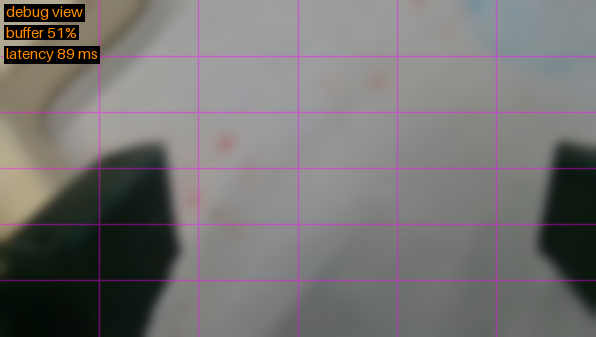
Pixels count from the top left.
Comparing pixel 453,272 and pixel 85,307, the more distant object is pixel 453,272.
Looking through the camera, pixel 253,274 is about 5.0 in away.
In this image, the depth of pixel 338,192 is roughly 5.1 in.
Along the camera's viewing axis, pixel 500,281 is 4.2 in out.
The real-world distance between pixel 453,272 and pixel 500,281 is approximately 0.4 in.
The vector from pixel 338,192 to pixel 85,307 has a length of 2.7 in.
